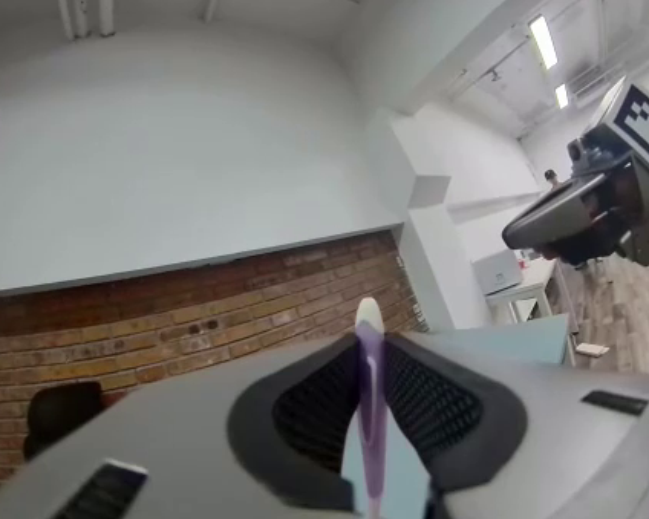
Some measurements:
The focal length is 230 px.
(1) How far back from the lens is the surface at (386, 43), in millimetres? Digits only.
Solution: 1130
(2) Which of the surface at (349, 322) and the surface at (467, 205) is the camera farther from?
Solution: surface at (467, 205)
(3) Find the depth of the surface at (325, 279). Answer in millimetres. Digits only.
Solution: 1134
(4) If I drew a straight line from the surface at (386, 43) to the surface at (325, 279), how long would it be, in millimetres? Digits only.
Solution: 1613
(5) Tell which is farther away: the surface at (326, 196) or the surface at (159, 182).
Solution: surface at (326, 196)
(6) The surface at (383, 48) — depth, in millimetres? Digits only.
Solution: 1161
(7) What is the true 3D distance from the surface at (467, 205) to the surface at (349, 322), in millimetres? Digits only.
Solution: 1504
